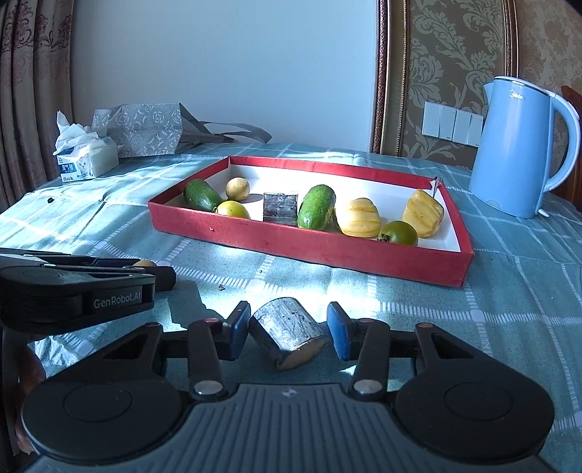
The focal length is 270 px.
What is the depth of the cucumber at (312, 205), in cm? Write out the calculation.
Real span ~ 3.1 cm
Edges: (301, 202), (332, 212)
Span in the image = sqrt((332 - 301)**2 + (212 - 202)**2) = 33 px
Distance from the camera = focal length * real span / span in the image = 270 * 3.1 / 33 = 25.4 cm
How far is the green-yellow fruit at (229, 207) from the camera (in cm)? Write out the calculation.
Real span ~ 2.7 cm
Edges: (218, 206), (247, 210)
Span in the image = sqrt((247 - 218)**2 + (210 - 206)**2) = 29 px
Distance from the camera = focal length * real span / span in the image = 270 * 2.7 / 29 = 25.1 cm
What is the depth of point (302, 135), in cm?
71.9
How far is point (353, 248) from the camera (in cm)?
20.7
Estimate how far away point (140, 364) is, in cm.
5.9
